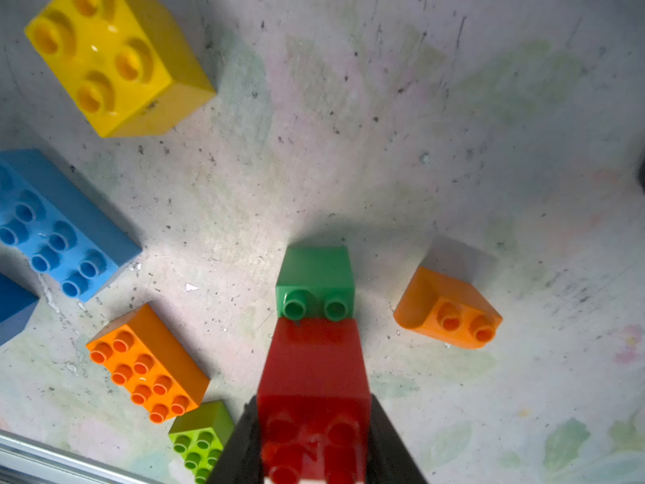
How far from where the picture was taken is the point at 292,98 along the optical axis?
12.0cm

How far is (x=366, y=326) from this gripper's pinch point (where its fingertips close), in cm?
7.3

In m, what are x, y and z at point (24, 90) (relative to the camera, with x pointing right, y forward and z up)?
(-0.134, 0.117, 0.063)

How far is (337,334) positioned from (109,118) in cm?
10.2

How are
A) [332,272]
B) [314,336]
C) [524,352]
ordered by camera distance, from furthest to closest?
[524,352] → [332,272] → [314,336]

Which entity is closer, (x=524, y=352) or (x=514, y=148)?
(x=514, y=148)

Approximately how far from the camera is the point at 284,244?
0.466 ft

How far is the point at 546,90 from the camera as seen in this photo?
12.1 centimetres

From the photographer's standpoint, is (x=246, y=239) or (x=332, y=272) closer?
(x=332, y=272)

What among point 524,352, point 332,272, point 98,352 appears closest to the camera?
point 332,272

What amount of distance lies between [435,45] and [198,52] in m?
0.098

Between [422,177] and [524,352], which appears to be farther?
[524,352]

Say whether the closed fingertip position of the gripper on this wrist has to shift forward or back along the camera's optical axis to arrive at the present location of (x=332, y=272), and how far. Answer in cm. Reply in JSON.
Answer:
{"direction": "forward", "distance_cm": 2.4}

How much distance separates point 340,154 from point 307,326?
74mm

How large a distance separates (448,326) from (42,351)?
0.800 feet

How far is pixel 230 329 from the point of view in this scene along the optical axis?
0.525ft

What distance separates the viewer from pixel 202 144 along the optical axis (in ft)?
0.411

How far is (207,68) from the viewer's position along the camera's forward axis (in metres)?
0.116

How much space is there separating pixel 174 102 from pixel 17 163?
83 mm

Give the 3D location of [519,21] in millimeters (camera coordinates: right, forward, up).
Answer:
(76, 113, 80)

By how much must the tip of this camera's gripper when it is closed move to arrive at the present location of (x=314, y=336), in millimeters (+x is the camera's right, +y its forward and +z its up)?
(2, 3, 22)

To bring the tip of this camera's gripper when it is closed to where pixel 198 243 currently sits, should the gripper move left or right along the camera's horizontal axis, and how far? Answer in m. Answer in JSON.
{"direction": "left", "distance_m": 0.061}

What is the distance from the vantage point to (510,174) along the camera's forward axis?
0.132 metres

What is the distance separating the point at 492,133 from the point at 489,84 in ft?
0.062

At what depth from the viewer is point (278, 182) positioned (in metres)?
0.132

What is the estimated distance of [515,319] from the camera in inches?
6.26

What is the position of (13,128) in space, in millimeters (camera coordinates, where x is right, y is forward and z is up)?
(-146, 121, 50)
